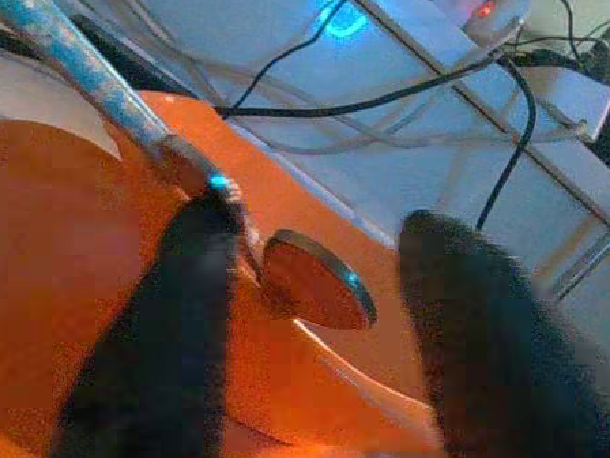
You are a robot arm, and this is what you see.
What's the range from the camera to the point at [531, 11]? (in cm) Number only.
53.7
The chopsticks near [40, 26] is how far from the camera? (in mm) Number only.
80
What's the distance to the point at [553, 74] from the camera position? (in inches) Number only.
20.4
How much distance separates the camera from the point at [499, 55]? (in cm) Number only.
50.8
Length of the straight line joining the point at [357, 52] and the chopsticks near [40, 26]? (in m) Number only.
0.449
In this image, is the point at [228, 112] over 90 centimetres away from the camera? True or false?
False.
